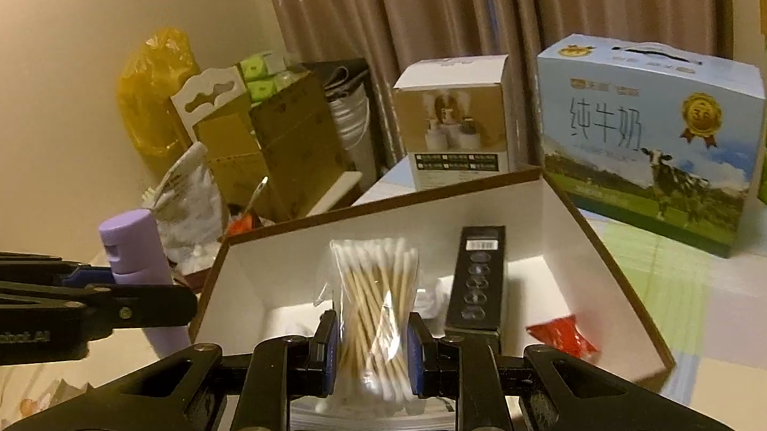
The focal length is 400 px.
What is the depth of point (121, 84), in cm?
118.3
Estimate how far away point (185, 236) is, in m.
1.048
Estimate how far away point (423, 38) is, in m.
1.355
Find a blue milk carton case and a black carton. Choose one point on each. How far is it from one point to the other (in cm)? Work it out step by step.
Blue milk carton case: pixel (650, 140), depth ≈ 34.2 cm
Black carton: pixel (477, 279), depth ≈ 31.7 cm
Difference in the image plane ≈ 25.0 cm
Depth difference = 34.2 − 31.7 = 2.5 cm
Distance = √(difference in the image plane² + depth difference²) = √(25.0² + 2.5²) = 25.1 cm
